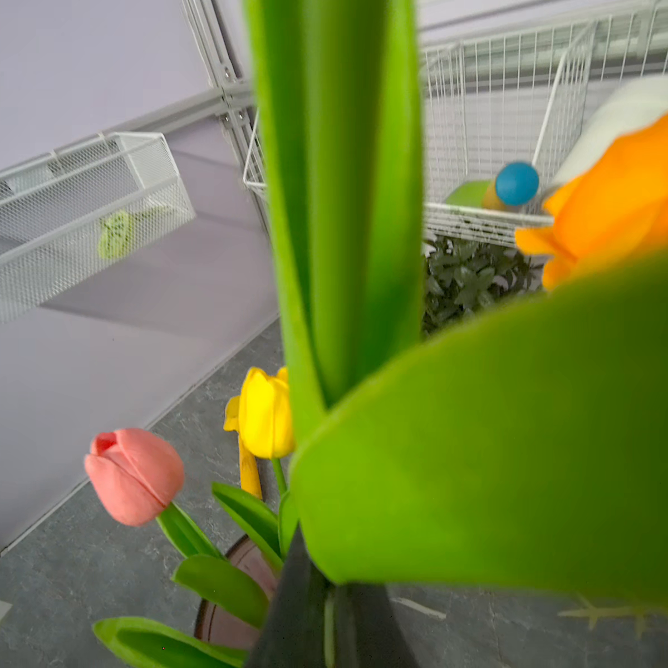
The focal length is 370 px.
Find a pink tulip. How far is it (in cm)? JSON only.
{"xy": [133, 465], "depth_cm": 17.0}
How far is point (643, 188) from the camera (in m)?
0.097
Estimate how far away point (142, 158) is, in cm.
50.3
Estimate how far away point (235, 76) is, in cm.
62.6
